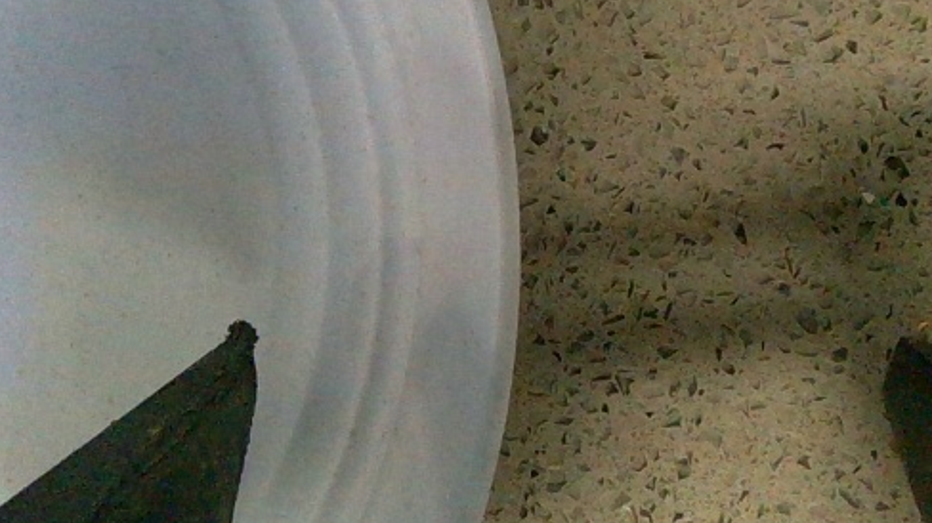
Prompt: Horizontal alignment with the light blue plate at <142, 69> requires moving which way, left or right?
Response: left

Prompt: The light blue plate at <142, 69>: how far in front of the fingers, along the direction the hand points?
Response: Around 3.1cm to go.

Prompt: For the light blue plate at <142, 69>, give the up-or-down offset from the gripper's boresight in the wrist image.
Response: The light blue plate at <142, 69> is 2.9cm up.

